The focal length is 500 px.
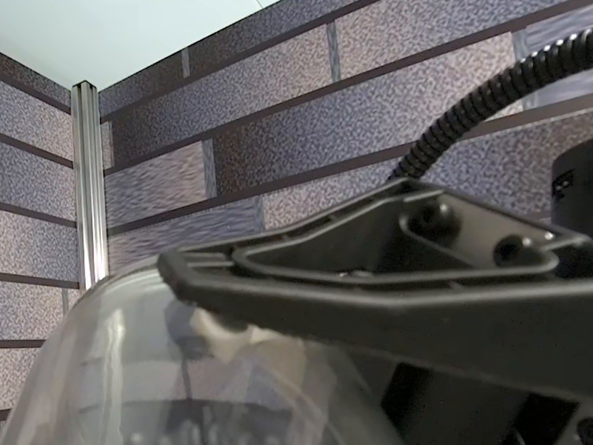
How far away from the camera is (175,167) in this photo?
28.57 inches

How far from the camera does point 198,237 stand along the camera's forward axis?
0.70 metres

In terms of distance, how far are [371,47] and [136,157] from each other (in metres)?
0.35

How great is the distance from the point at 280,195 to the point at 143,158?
0.758 feet

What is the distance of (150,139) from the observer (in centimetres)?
75.0

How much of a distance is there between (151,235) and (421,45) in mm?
399

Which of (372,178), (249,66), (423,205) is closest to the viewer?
(423,205)

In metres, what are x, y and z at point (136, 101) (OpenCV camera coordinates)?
(-0.250, -0.177, 0.771)

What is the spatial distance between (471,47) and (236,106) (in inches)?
10.61

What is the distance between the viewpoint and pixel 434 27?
644mm

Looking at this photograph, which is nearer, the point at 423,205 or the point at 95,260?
the point at 423,205

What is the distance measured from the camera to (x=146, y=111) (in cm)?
76.0

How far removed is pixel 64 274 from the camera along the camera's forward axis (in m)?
0.69

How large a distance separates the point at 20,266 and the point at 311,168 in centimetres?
40.3

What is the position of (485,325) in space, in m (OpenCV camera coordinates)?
(0.027, 0.015, 0.084)

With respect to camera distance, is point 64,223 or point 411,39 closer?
point 411,39

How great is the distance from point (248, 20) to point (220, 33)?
41mm

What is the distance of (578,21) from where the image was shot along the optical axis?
0.60 meters

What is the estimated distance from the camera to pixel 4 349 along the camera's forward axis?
559 mm

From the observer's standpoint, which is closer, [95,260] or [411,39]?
[411,39]

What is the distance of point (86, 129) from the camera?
0.77m

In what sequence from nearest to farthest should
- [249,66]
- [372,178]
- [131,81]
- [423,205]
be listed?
1. [423,205]
2. [372,178]
3. [249,66]
4. [131,81]

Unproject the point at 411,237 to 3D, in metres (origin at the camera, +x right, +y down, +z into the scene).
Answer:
(0.024, 0.004, 0.126)
